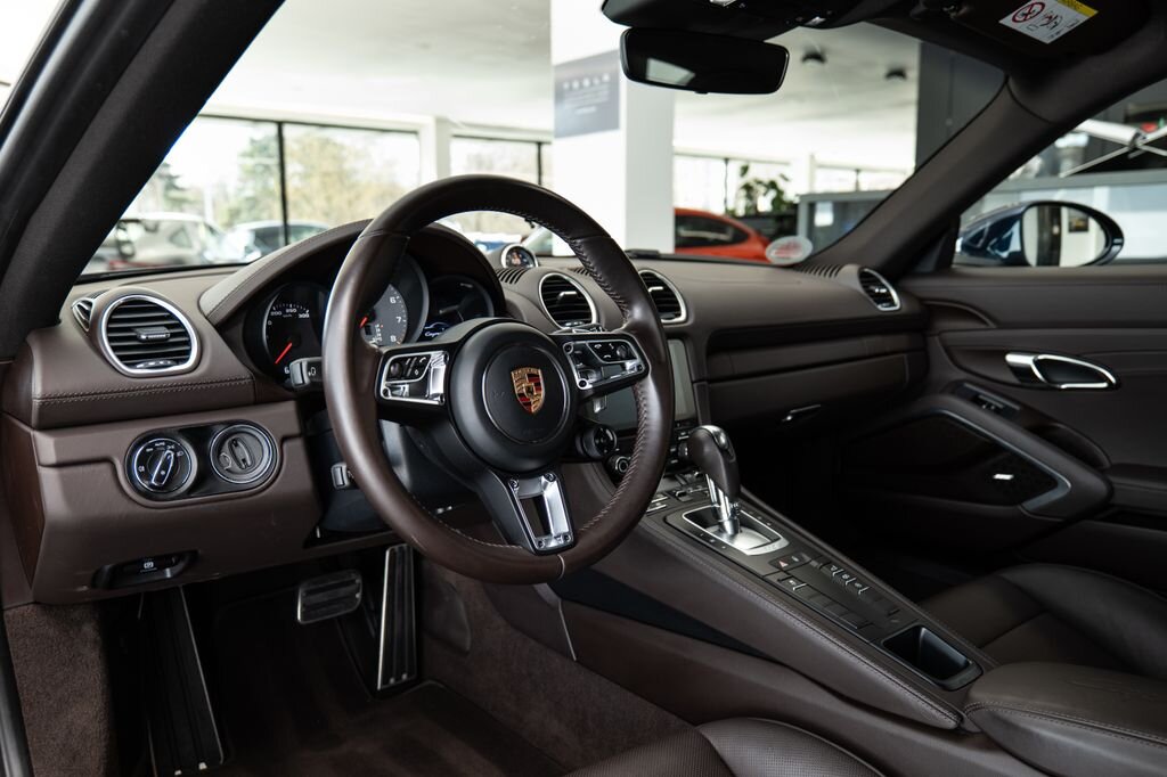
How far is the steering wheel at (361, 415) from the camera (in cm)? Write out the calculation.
Opposite edges: (491, 174), (491, 582)
Actual span ≈ 36.6 cm
Span in the image = 582 - 174 = 408 px
Focal length ≈ 780 px
Depth = focal length × actual span / span in the image = 780 × 36.6 / 408 = 70.0 cm
